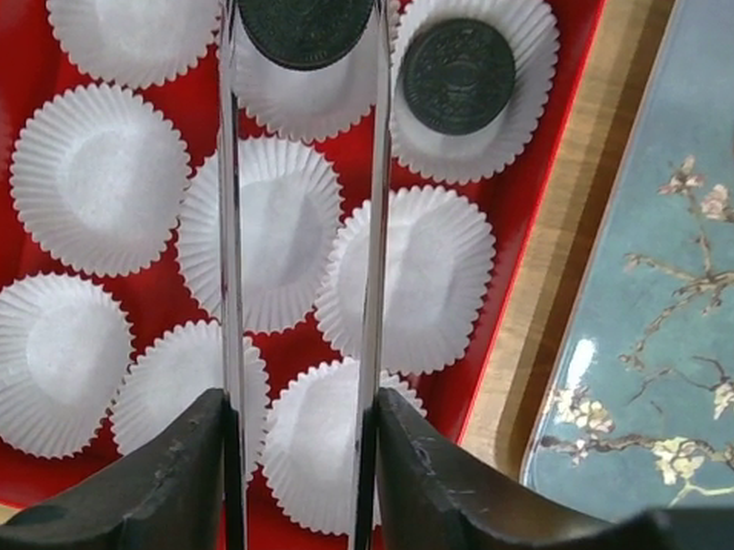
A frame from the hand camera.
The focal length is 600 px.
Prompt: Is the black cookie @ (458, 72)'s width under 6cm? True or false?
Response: true

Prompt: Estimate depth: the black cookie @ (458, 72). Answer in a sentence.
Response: The estimated depth of the black cookie @ (458, 72) from the camera is 25cm.

